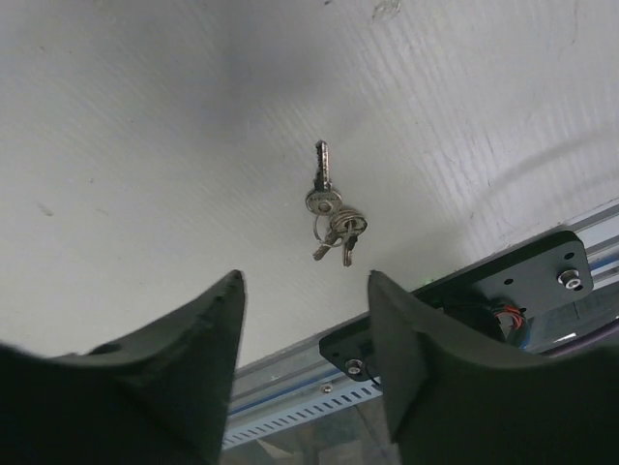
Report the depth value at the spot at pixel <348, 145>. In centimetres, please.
It's roughly 19.0 cm from the lens.
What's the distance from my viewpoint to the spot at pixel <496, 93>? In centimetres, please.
17.7 cm.
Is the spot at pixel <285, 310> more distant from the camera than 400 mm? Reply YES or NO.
NO
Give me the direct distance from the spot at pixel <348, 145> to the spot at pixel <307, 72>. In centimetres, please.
It comes to 4.2 cm.
